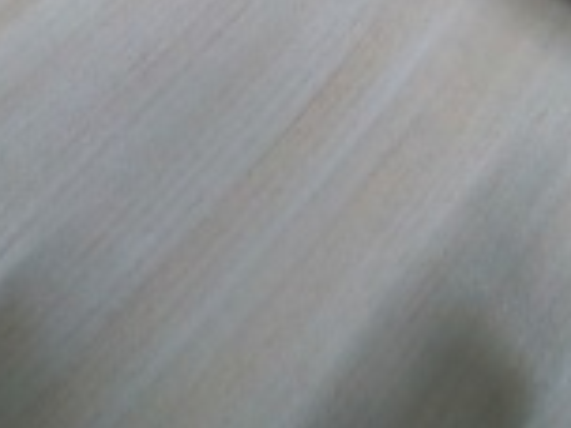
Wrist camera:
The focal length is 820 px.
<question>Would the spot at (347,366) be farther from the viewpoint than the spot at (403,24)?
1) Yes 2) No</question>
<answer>2</answer>
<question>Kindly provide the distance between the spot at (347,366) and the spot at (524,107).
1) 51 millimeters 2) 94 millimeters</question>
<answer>1</answer>
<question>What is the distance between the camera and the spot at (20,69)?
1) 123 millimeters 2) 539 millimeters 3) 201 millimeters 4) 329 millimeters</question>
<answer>1</answer>
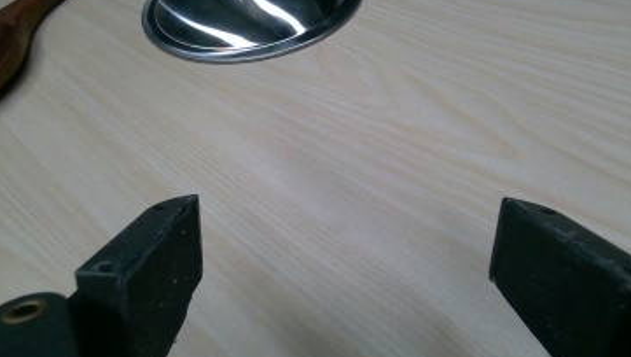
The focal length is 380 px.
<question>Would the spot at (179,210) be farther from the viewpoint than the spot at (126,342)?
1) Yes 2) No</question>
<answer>1</answer>
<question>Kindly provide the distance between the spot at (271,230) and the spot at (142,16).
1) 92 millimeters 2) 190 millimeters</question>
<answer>2</answer>
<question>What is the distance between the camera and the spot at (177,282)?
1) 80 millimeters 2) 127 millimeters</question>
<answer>1</answer>
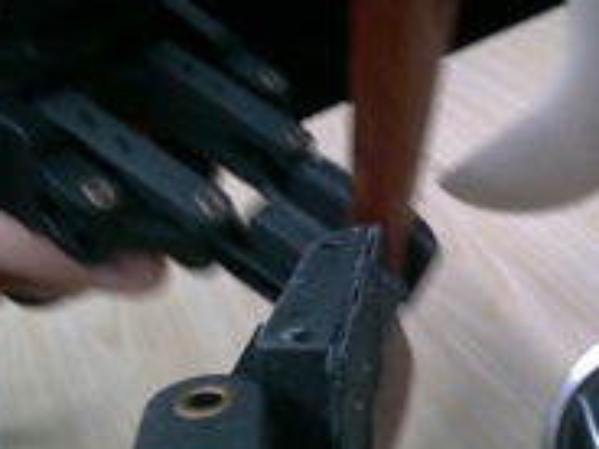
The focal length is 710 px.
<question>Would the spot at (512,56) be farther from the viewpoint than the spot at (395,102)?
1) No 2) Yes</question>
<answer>2</answer>
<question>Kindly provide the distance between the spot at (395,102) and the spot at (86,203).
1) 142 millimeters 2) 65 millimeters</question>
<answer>2</answer>
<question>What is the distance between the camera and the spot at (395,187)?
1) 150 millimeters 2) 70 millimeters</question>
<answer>1</answer>
